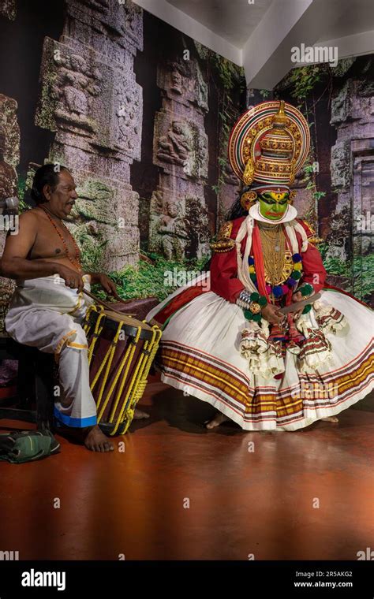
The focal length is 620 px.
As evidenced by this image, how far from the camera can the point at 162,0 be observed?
21.1 ft

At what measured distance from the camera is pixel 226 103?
7.66 meters

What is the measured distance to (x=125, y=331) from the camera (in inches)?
148

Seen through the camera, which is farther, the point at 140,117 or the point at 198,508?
the point at 140,117

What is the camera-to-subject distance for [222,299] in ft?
14.0

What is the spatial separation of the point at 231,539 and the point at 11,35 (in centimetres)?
387

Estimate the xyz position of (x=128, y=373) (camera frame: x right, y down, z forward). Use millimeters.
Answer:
(-365, 458, 3865)

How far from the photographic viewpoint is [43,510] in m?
2.68

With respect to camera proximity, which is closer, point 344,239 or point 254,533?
point 254,533

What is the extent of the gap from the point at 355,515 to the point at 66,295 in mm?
2009

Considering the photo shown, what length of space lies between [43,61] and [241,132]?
1728 millimetres

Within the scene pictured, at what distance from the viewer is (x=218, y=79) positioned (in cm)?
745

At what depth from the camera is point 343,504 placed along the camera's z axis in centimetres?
282

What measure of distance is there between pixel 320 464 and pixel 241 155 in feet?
7.11

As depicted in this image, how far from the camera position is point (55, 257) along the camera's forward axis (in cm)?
379

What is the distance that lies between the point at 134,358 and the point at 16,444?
91 cm

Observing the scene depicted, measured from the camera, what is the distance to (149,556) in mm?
2242

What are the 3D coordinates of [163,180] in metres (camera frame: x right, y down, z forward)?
(-0.24, -1.25, 6.49)

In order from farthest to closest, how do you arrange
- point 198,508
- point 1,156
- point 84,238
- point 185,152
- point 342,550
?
1. point 185,152
2. point 84,238
3. point 1,156
4. point 198,508
5. point 342,550

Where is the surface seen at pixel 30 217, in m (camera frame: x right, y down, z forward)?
(-0.93, -0.49, 3.71)

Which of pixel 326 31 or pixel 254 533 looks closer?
pixel 254 533

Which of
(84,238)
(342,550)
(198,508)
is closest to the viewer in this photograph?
(342,550)

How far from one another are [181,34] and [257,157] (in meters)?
3.07
